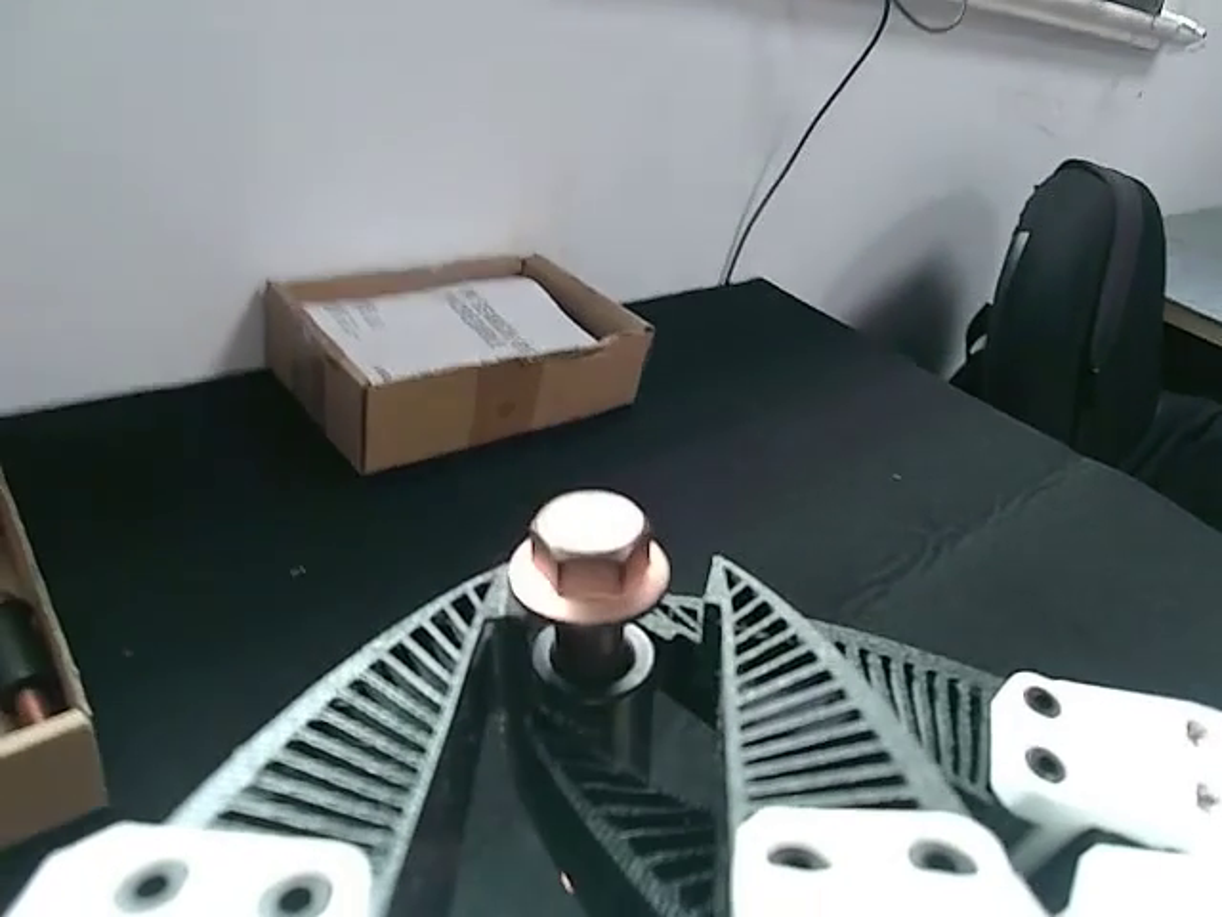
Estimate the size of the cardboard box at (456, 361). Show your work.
Physical size ≈ 19.9 cm
Opposite edges: (281, 381), (651, 340)
Size in pixels = √((651 - 281)² + (381 - 340)²) = 372 px
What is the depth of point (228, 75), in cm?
40.1
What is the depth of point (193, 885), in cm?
6.8
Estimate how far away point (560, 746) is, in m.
0.115
